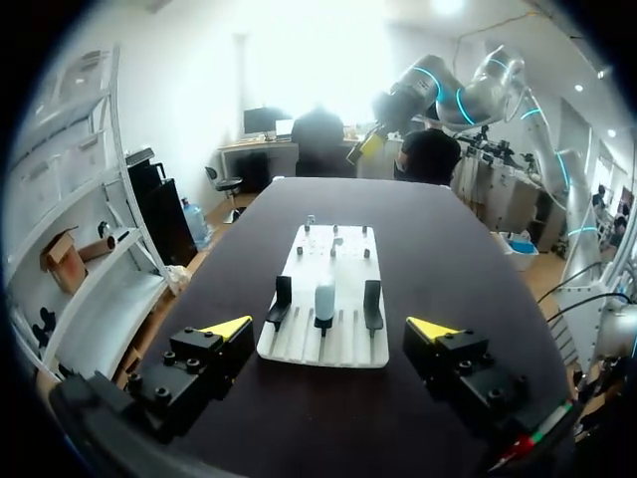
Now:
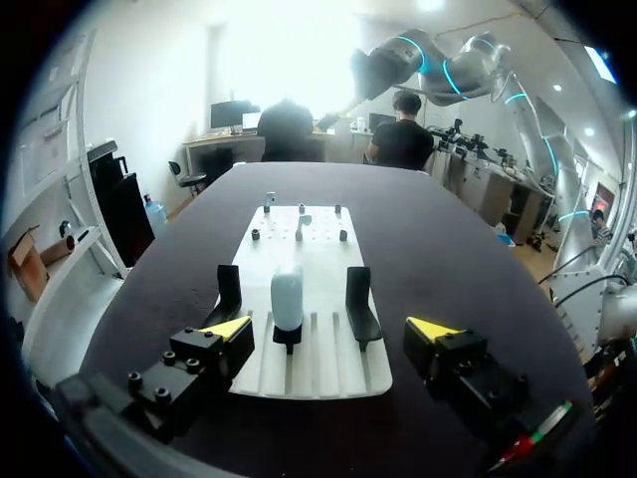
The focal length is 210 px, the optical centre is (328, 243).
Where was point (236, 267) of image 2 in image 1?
[289, 278]
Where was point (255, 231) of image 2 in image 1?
[299, 248]
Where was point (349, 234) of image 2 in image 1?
[372, 252]
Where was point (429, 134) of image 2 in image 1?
[456, 143]
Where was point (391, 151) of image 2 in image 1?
[419, 161]
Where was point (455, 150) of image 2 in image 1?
[482, 157]
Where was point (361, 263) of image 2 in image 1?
[378, 275]
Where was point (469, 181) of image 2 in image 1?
[495, 188]
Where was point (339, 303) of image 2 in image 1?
[359, 304]
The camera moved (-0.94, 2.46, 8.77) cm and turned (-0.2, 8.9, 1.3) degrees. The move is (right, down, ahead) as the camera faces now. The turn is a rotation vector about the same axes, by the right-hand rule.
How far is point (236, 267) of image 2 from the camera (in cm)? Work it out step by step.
Same point in image 1: (289, 278)
Lens distortion: too large to triangulate
Estimated depth ≈ 17.7 cm
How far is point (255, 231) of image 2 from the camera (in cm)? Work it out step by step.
Same point in image 1: (299, 248)
Lens distortion: small
Without the rotation = (299, 248) rotated by (0.2, -8.9, -1.3) degrees = (265, 248)
Disparity in y = 248 − 231 = 17 px
Pixels from centre = 248 − 243 = 5 px
Depth = (focal length × move down − pixels from centre × move ahead) / disparity = (210 × 2.46 − 5 × 8.77) / 17 = (516.6 − 43.85) / 17 = 472.75 / 17 = 27.8 cm
